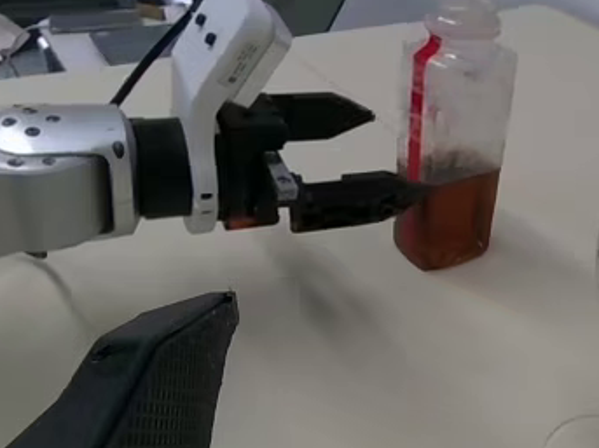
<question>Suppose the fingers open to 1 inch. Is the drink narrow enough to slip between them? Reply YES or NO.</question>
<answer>NO.</answer>
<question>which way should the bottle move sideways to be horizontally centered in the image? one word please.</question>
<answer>Left.</answer>
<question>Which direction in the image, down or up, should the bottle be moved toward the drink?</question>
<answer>Down.</answer>
